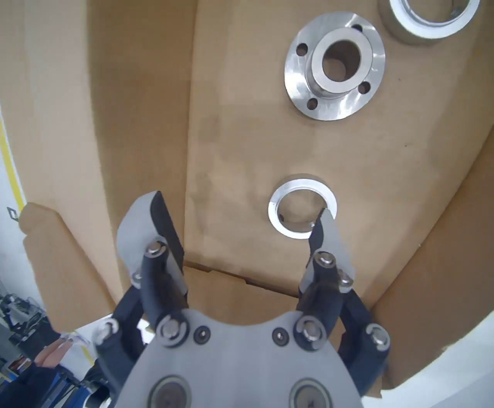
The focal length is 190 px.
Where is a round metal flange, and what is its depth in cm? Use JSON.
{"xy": [344, 37], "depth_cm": 8.4}
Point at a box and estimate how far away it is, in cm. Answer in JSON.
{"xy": [122, 101], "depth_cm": 9.4}
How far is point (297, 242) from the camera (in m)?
0.159
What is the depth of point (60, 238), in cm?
21.3
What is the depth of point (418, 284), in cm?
13.7
